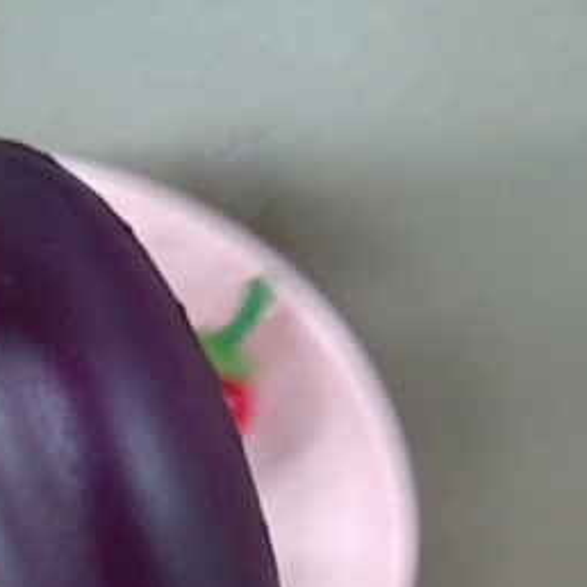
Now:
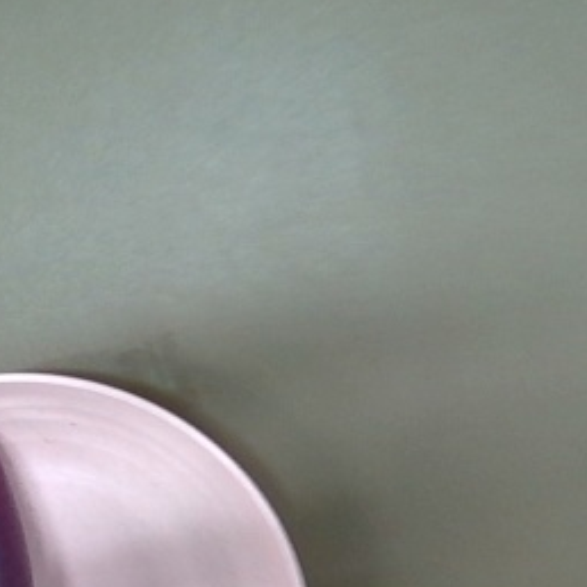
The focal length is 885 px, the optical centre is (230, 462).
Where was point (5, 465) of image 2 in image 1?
hidden
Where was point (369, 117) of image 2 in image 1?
out of view
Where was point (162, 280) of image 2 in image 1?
[254, 43]
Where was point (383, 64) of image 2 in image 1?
out of view
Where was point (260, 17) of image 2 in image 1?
out of view
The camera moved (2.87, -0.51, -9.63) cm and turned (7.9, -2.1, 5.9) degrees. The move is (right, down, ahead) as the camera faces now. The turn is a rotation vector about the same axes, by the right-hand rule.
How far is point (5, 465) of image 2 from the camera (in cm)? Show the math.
Same point in image 1: hidden, so can't triangulate
Depth by eye ≈ 31.8 cm
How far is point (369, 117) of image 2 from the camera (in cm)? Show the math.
Same point in image 1: out of view, so can't triangulate
Depth by eye ≈ 30.3 cm
